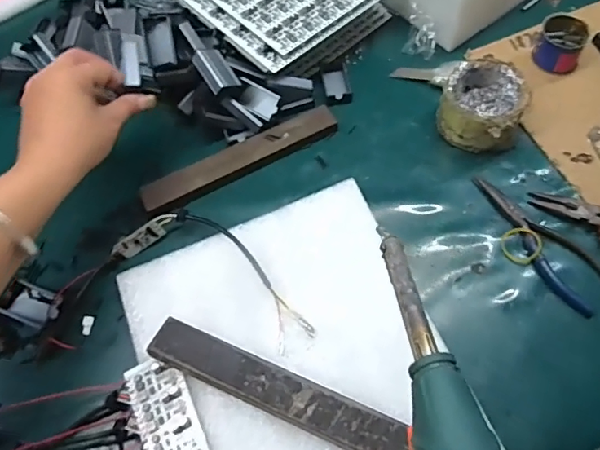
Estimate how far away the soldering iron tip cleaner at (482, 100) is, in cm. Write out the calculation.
Endpoints: (482, 59), (482, 152)
True size ≈ 9.9 cm
Size in the image = 152 − 59 = 93 px
Focal length ≈ 490 px
Depth = focal length × true size / size in the image = 490 × 9.9 / 93 = 52.2 cm
